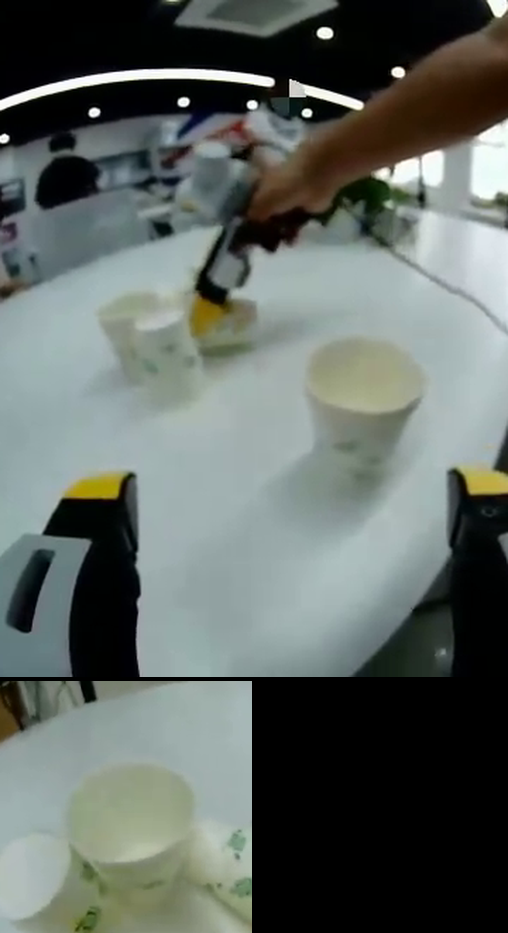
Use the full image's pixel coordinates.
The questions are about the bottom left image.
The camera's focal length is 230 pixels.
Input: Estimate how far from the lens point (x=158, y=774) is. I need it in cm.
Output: Looks like 13.3 centimeters.
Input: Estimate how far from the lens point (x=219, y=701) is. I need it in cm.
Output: Looks like 39.5 centimeters.
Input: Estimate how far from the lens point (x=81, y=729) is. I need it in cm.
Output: Looks like 38.4 centimeters.
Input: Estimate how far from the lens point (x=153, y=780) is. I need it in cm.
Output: Looks like 13.4 centimeters.
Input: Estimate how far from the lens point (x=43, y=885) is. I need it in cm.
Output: Looks like 9.6 centimeters.
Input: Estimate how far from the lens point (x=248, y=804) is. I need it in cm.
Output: Looks like 21.1 centimeters.
